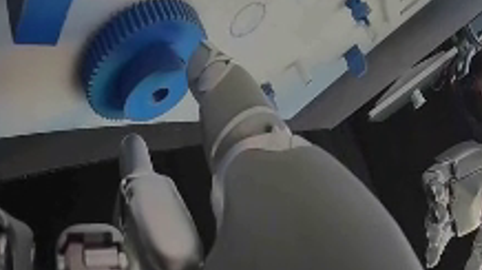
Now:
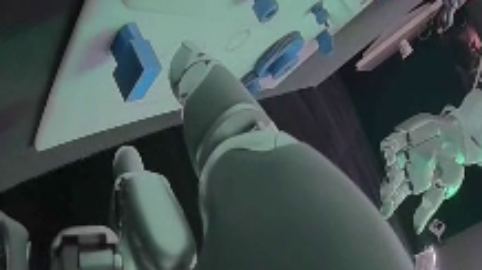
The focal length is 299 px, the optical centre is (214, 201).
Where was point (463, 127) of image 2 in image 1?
out of view
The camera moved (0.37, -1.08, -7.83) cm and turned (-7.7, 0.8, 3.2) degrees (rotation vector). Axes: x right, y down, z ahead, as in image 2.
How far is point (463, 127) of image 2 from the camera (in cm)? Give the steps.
Same point in image 1: out of view, so can't triangulate
Depth by eye ≈ 32.3 cm
